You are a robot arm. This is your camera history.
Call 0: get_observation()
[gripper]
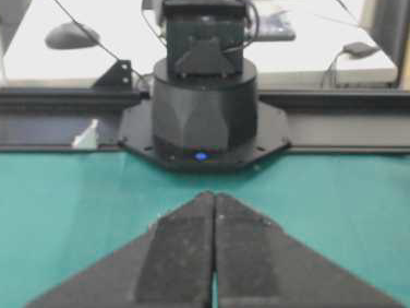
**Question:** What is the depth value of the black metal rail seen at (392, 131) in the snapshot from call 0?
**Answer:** 89.0 centimeters

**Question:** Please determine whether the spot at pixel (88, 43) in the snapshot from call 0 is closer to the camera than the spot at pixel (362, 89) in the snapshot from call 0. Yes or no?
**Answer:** no

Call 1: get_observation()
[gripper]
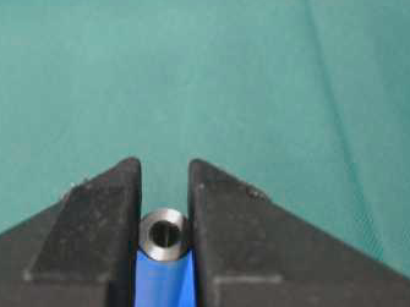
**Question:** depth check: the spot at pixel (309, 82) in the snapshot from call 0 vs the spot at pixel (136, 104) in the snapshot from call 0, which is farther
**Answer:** the spot at pixel (309, 82) in the snapshot from call 0

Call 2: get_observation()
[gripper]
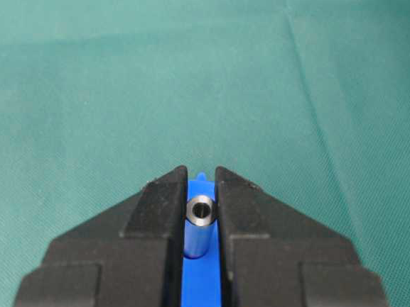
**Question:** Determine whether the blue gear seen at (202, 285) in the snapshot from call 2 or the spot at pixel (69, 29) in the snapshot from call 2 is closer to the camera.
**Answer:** the blue gear seen at (202, 285) in the snapshot from call 2

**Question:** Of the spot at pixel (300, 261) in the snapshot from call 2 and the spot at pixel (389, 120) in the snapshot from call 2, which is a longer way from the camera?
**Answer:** the spot at pixel (389, 120) in the snapshot from call 2

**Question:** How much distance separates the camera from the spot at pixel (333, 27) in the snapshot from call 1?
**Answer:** 32.0 centimeters

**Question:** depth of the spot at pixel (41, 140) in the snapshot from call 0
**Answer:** 86.0 centimeters

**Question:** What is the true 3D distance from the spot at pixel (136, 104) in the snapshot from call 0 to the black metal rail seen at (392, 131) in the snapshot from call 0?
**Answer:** 33.4 centimeters

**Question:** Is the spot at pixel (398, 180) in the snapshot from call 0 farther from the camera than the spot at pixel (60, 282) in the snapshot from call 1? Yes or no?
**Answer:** yes

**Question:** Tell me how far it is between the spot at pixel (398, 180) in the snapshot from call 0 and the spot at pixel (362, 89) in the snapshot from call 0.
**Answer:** 22.8 centimeters

